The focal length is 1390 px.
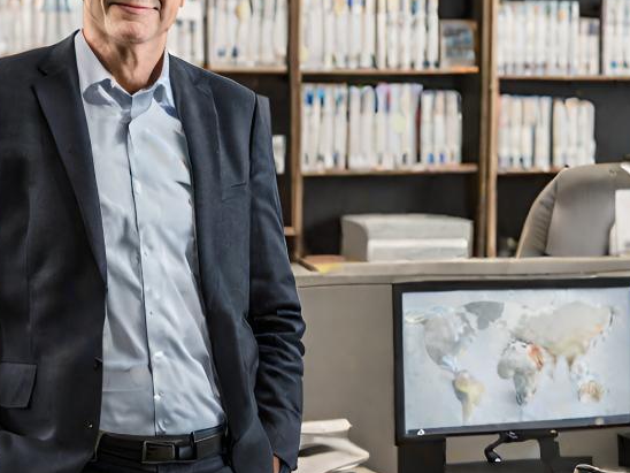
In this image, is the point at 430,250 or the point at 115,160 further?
the point at 430,250

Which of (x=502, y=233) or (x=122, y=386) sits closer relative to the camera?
(x=122, y=386)

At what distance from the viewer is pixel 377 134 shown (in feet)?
16.3

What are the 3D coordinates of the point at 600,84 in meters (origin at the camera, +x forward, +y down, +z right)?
(5.41, -0.58, 1.08)

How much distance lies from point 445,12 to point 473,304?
9.28ft

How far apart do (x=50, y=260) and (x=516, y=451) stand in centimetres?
129

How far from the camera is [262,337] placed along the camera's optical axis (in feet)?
6.22

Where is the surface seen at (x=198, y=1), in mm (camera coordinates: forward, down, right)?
(4745, -806, -400)

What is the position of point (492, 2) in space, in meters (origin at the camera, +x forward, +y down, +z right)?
(4.95, -0.82, 0.62)

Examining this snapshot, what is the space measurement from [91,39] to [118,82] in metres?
0.07

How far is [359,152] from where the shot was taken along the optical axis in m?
4.94

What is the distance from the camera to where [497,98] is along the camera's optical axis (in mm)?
4995

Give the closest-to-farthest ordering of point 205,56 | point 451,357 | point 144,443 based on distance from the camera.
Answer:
point 144,443, point 451,357, point 205,56

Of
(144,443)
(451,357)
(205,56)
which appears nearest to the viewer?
(144,443)

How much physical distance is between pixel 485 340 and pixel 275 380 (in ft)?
2.44

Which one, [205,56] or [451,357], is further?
[205,56]

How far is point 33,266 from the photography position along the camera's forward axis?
5.56 feet

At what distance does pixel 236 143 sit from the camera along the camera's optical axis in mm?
1868

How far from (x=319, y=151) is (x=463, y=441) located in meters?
2.34

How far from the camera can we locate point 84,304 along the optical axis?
66.3 inches

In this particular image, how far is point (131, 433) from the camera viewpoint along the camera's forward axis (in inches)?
66.8

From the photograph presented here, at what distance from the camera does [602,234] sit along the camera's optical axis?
3.42 m

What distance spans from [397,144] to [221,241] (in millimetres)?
3225
